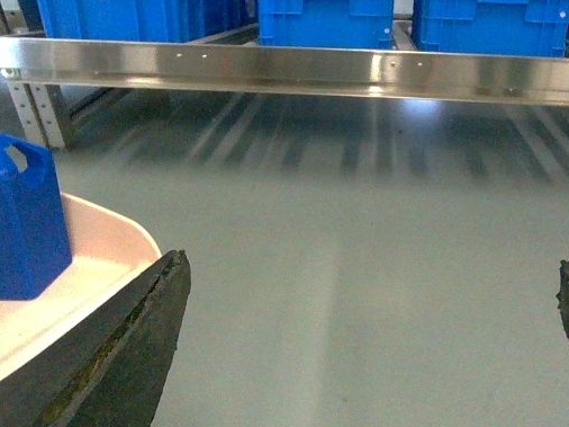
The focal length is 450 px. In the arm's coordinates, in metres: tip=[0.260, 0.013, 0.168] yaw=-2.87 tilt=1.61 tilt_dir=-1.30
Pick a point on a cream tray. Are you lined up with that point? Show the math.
Cream tray: pixel (29, 319)
Spot straight below the gripper: below the picture
Error right in the picture ≈ -0.157 m
Error up in the picture ≈ 0.082 m
Picture right, in the arm's axes = (cos(yaw), sin(yaw)) = (cos(-2.87), sin(-2.87)) = (-0.963, -0.268)
Picture up, in the arm's axes = (-sin(yaw), cos(yaw)) = (0.268, -0.963)
Move = error right × picture right + error up × picture up = -0.157 × (-0.963, -0.268) + 0.082 × (0.268, -0.963) = (0.173, -0.037) m
Goal = tip + move = (0.260, 0.013) + (0.173, -0.037) = (0.433, -0.024) m
Length of the move = √(0.173² + (-0.037)²) = 0.177 m
Lined up (within 0.02 m)? 0.177 ≥ 0.02, so no
